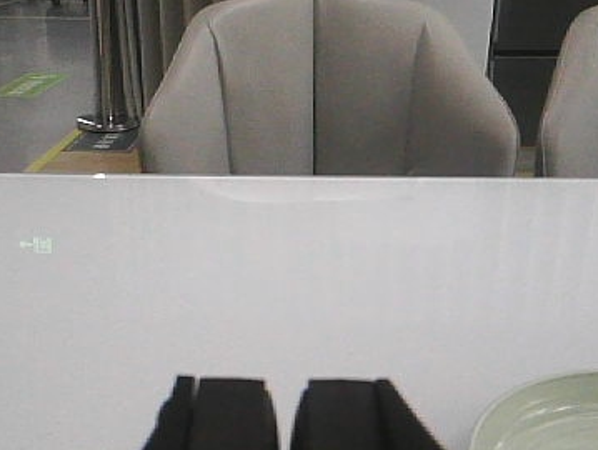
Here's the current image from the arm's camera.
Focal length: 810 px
[request] Which is closer to the camera if you compare the surface at (565,135) and the surface at (24,184)? Return JSON.
[reply] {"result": "surface at (24,184)"}
[request] Give me the depth of the surface at (570,129). I need it in cm. Round it. Return JSON.
[reply] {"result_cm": 109}
[request] Verify: the surface at (237,152) has smaller depth from the camera than the surface at (512,367). Return JSON.
[reply] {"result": false}
[request] What's the distance between the surface at (512,367) and the surface at (387,295) (cm)? Round it. Return JSON.
[reply] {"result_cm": 12}
[request] Please tell me the depth of the surface at (290,120) as seen from the camera. I need it in cm. Round it. Return JSON.
[reply] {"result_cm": 115}
[request] If I drew a straight line from the surface at (570,129) to the surface at (24,184), how long would it be (cm)? Round it. Return JSON.
[reply] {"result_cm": 69}
[request] Please report the distance between the lens and the surface at (387,295). I need it in cm. Round it. Return JSON.
[reply] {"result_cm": 61}
[request] Please estimate how far the surface at (290,120) lies from the surface at (565,135). I need it in cm. Round it. Return JSON.
[reply] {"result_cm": 37}
